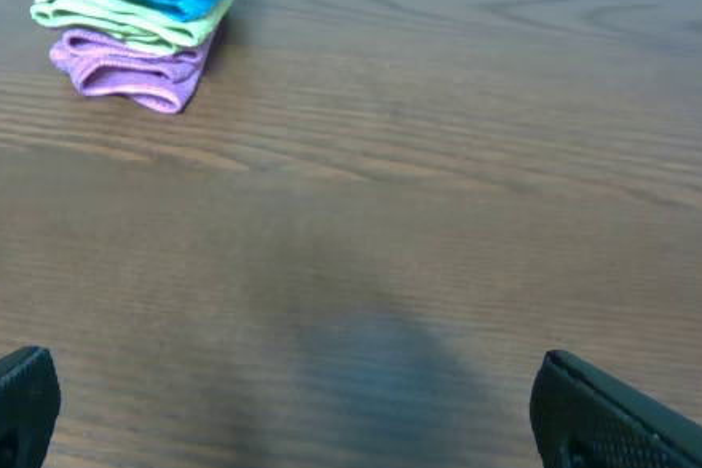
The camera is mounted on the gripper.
From the wrist camera view, how far is the purple cloth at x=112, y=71 from the fingertips?
Around 0.306 m.

